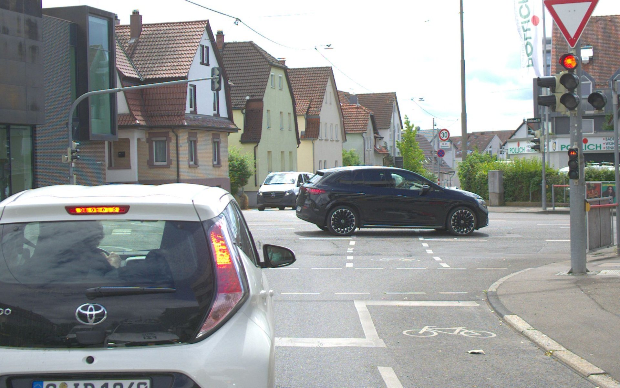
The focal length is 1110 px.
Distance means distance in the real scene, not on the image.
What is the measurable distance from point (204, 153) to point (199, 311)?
59.8 metres

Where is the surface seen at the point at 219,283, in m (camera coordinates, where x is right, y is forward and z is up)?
(-0.39, 4.90, -0.41)

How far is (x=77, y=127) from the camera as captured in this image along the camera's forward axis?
166 ft

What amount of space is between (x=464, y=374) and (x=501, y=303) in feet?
15.0

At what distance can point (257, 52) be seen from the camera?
7890 cm

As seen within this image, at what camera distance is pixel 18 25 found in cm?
4479

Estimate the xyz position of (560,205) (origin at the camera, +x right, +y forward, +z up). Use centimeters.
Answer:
(1039, 4554, -62)

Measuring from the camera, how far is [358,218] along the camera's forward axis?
2703cm

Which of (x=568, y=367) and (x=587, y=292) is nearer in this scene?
(x=568, y=367)

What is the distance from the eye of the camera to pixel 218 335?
15.2 ft

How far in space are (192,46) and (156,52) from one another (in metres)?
2.16

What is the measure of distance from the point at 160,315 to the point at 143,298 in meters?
0.11

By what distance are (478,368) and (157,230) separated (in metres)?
4.56

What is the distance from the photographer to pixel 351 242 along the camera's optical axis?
2515cm

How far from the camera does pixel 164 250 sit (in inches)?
197

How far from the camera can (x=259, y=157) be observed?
75034mm

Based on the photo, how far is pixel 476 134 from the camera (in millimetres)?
57676

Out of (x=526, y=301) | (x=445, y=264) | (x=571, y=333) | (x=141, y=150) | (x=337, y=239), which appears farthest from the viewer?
(x=141, y=150)

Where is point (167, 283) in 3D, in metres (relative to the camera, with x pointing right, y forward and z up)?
(-0.62, 4.91, -0.41)

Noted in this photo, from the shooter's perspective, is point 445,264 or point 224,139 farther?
point 224,139

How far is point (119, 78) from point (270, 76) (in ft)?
77.0

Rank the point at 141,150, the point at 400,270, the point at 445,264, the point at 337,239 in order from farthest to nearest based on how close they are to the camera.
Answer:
1. the point at 141,150
2. the point at 337,239
3. the point at 445,264
4. the point at 400,270

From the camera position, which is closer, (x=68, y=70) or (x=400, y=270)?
(x=400, y=270)
